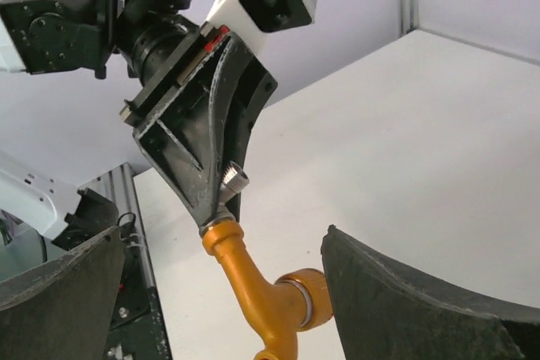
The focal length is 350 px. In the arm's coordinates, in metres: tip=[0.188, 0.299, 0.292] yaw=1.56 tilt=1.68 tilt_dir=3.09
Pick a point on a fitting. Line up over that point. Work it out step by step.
Fitting: at (285, 306)
Where the gripper would land: (266, 305)
Error right in the picture ≈ 0.008 m
Error up in the picture ≈ 0.003 m
Picture right, in the arm's axes = (cos(yaw), sin(yaw)) = (cos(1.56), sin(1.56)) = (0.011, 1.000)
Picture up, in the arm's axes = (-sin(yaw), cos(yaw)) = (-1.000, 0.011)
Move = error right × picture right + error up × picture up = 0.008 × (0.011, 1.000) + 0.003 × (-1.000, 0.011) = (-0.003, 0.008) m
Goal = tip + move = (0.188, 0.299) + (-0.003, 0.008) = (0.185, 0.307) m
Distance to move = √((-0.003)² + 0.008²) = 0.009 m
Lined up already (within 0.02 m)? 0.009 < 0.02, so yes
